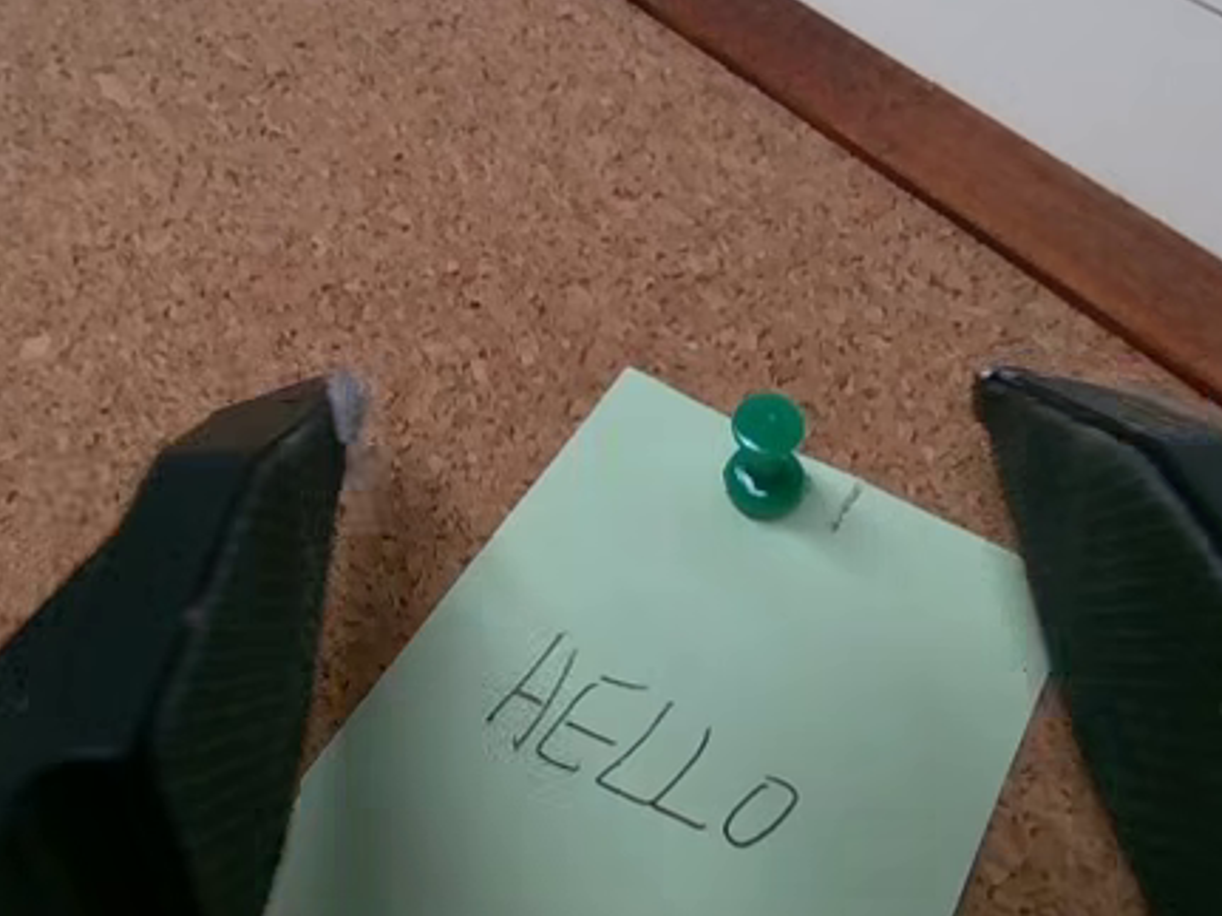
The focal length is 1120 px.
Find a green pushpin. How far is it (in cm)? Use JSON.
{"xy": [766, 455], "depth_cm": 10.4}
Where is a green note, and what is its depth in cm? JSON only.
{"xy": [684, 750], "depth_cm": 9.7}
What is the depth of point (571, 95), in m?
0.155
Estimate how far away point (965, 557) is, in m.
0.108
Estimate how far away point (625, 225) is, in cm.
13.9
